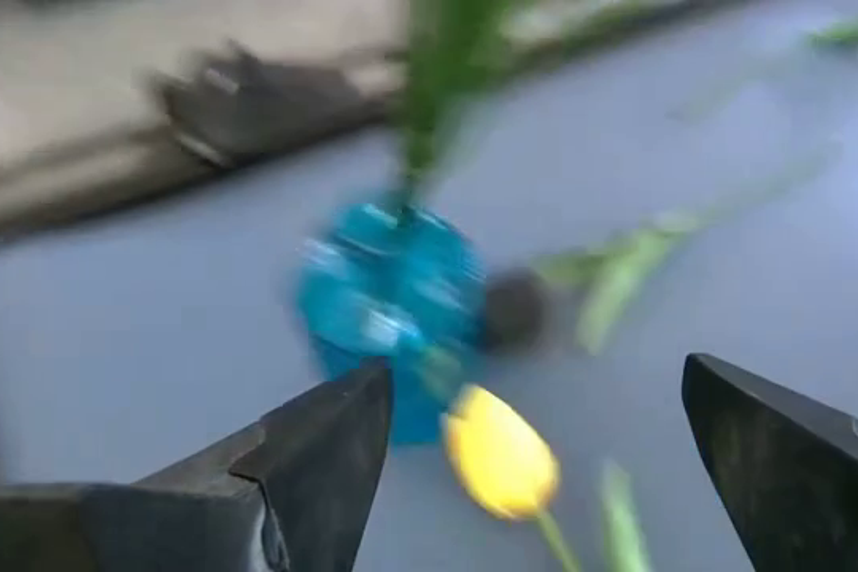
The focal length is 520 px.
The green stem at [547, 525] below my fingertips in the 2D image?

yes

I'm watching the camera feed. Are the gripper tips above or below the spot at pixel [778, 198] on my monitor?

below

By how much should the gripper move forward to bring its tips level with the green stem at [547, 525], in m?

0.065 m

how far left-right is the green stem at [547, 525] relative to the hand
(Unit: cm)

right 1.2 cm

